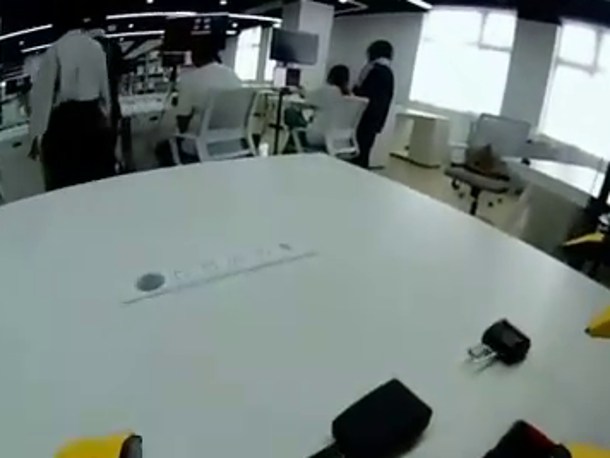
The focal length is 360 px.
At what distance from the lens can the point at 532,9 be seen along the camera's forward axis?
3.44m

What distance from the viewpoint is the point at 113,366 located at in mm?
301

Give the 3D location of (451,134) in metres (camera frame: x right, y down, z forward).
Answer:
(1.938, -1.322, 4.515)

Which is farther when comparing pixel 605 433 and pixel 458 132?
pixel 458 132

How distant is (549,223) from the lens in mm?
1876

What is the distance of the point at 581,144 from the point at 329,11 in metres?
4.79

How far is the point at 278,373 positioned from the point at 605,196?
0.96 metres

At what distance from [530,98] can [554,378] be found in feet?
15.38

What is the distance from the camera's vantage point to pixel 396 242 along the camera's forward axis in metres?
0.61

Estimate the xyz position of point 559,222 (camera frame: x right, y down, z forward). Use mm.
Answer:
(1523, -86, 1803)

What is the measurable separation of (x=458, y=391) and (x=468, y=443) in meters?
0.06

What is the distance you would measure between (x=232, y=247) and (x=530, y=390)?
1.467ft

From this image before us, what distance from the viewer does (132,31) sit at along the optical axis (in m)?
5.21

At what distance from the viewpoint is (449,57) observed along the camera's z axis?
15.393 ft

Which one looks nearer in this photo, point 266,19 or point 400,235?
point 400,235

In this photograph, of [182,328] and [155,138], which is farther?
[155,138]

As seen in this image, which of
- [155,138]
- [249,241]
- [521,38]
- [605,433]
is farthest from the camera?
[521,38]

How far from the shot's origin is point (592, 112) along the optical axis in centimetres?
312.0

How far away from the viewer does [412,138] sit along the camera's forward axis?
442.2cm

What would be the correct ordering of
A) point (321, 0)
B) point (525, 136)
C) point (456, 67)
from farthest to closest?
point (321, 0), point (456, 67), point (525, 136)

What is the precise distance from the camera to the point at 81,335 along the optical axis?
33.4cm

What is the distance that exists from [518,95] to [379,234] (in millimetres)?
4533

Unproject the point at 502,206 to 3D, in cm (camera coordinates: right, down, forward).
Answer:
(174.3, -23.8, 288.1)
